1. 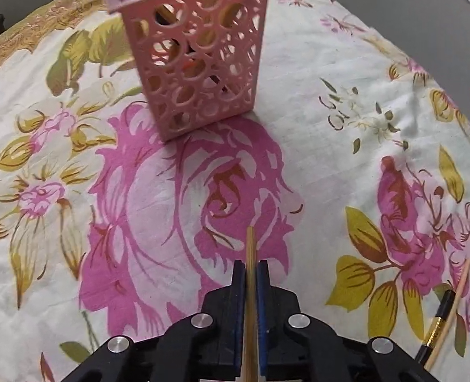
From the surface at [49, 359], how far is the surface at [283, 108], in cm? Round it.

about 23 centimeters

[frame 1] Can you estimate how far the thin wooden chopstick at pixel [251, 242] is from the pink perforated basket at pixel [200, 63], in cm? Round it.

about 10 centimeters

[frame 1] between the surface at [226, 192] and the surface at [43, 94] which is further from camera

the surface at [43, 94]

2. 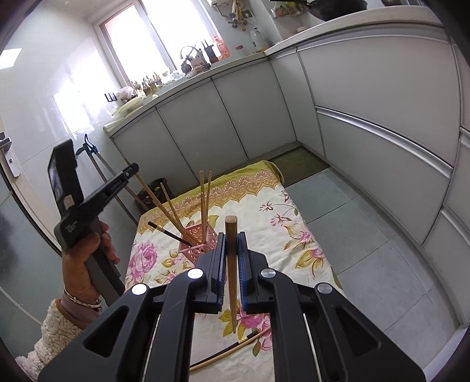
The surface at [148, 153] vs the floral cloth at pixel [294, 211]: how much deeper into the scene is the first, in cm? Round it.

about 69 centimeters

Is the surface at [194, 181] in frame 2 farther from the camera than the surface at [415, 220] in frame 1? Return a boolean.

true

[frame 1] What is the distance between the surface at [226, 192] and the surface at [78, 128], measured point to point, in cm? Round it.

about 13 centimeters

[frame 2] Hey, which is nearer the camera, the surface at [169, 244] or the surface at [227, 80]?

the surface at [169, 244]

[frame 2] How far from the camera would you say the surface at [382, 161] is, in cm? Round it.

about 47 centimeters

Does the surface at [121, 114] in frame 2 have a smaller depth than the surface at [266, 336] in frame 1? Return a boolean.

false

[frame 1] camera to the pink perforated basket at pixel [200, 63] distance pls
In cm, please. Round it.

about 13 centimeters

